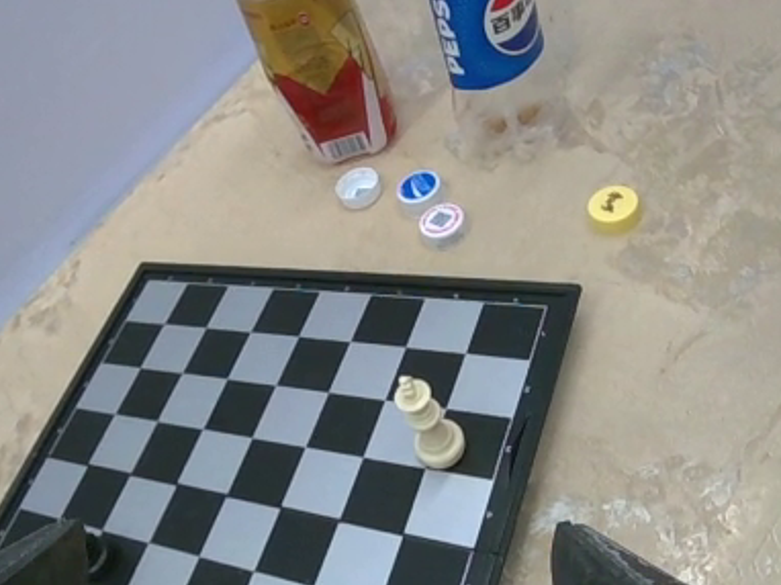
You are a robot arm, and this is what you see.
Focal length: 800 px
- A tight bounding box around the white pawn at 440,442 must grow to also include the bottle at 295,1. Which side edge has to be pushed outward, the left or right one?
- left
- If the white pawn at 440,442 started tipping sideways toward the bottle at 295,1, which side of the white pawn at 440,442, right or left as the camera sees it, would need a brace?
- left
